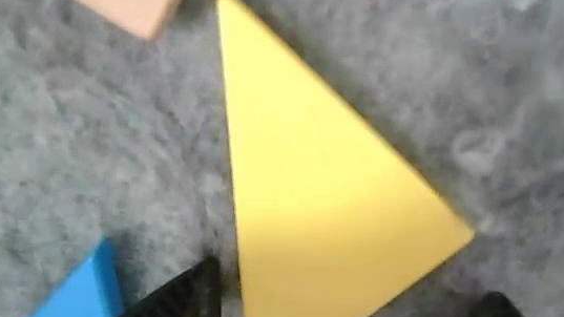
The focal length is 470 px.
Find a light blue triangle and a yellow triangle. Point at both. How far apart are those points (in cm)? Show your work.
Light blue triangle: at (85, 304), depth ≈ 11.2 cm
Yellow triangle: at (342, 226), depth ≈ 10.0 cm
Difference across the image ≈ 6.2 cm
Depth difference = 11.2 - 10.0 = 1.2 cm
Straight-line distance = √(difference across the image² + depth difference²) = √(6.2² + 1.2²) = 6.3 cm
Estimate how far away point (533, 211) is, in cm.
10.2
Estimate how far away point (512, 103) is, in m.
0.09
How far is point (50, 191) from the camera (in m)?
0.11
